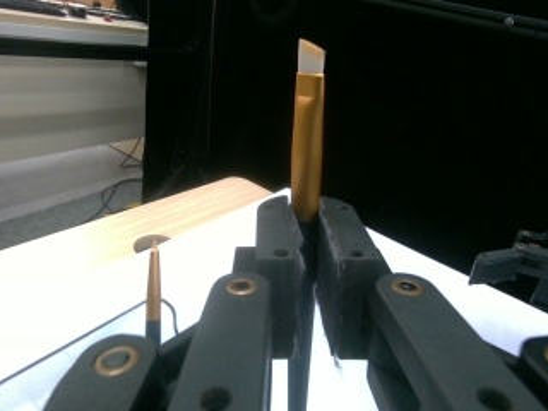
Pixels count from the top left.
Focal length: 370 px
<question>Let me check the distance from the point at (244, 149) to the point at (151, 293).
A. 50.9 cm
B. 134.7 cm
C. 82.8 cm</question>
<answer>B. 134.7 cm</answer>
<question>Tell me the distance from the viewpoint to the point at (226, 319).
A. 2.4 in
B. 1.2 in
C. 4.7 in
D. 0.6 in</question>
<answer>A. 2.4 in</answer>
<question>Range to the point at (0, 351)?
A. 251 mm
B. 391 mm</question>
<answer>A. 251 mm</answer>
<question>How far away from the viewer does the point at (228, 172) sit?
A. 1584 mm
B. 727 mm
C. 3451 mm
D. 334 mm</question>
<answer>A. 1584 mm</answer>
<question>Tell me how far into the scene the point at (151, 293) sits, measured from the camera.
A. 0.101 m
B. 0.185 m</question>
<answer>B. 0.185 m</answer>
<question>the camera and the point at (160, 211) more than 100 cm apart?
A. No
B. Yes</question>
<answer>A. No</answer>
